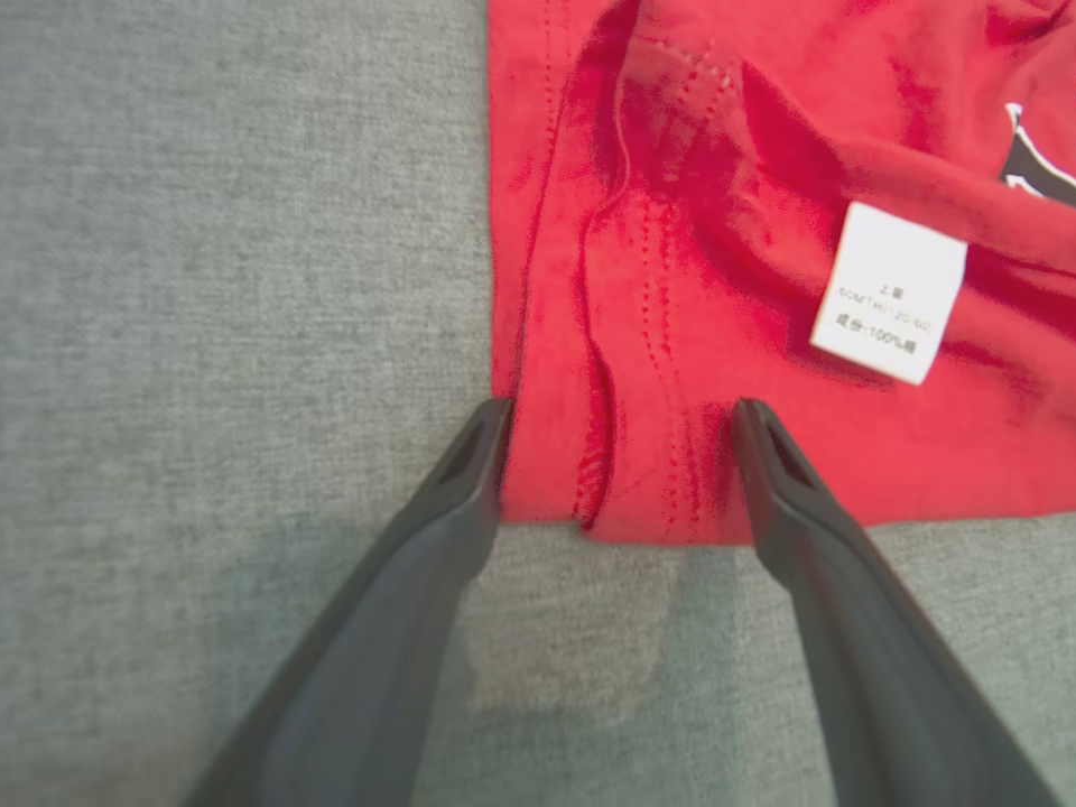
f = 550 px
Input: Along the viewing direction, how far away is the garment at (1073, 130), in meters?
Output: The garment at (1073, 130) sits about 0.173 m away.
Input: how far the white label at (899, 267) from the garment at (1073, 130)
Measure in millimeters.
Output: Around 128 mm, point to point.
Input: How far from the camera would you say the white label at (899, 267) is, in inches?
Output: About 4.3 in from the camera.
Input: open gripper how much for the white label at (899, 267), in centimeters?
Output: It's about 2.5 cm across.
